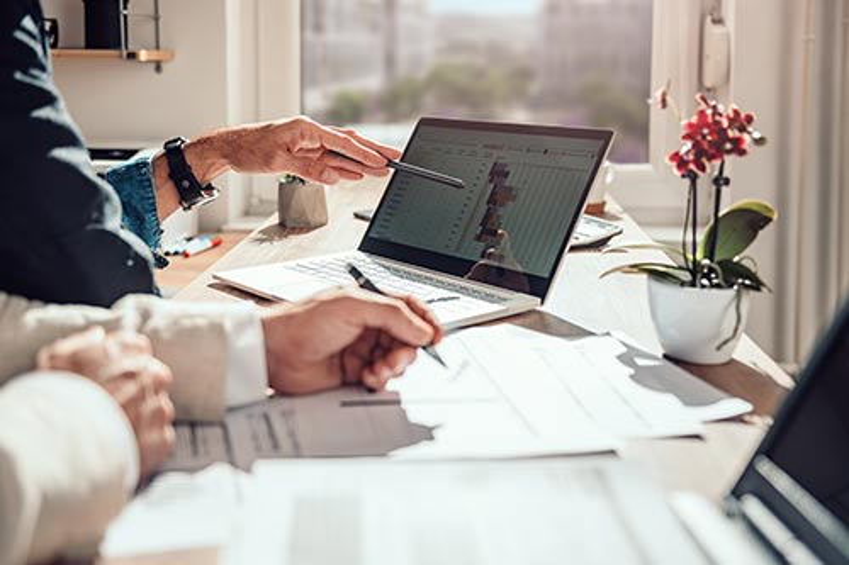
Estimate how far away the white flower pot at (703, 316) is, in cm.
108.2
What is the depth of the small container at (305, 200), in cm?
189.0
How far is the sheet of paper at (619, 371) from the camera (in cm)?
99.9
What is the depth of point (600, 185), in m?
2.078
